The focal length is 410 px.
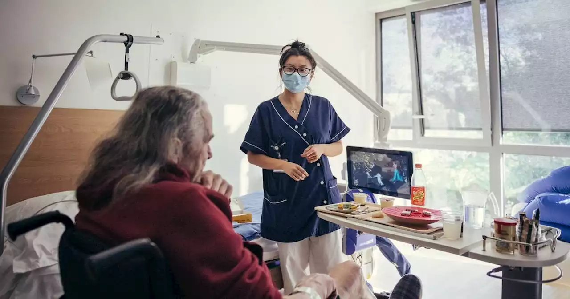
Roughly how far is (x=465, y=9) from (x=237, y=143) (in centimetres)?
228

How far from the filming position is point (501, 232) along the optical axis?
4.24 feet

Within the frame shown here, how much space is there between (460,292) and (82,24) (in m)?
2.73

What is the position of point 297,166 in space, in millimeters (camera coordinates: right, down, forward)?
(52, 71, 1741)

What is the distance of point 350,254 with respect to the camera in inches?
82.3

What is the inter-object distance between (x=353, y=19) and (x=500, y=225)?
291 cm

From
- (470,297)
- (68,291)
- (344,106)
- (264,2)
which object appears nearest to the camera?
(68,291)

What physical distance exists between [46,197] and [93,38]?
74 cm

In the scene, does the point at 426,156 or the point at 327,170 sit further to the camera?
the point at 426,156

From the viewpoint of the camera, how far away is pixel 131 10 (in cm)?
237

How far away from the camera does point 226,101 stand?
282 cm

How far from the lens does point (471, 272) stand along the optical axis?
2.99 meters

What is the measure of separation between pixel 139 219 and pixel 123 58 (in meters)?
1.78

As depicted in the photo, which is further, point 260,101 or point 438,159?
point 438,159

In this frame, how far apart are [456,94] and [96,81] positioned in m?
2.91

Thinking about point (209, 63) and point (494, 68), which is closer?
point (209, 63)

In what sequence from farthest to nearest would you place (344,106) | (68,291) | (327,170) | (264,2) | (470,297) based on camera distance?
(344,106) > (264,2) > (470,297) > (327,170) > (68,291)

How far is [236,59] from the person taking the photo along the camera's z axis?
287 cm

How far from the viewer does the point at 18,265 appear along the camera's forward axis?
4.70ft

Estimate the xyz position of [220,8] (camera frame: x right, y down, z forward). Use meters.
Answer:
(-0.44, -0.95, 2.78)

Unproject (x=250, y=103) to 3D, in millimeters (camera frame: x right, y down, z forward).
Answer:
(-246, -329, 2973)

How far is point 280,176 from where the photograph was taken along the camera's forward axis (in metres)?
1.81

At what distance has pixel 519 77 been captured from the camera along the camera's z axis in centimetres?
328
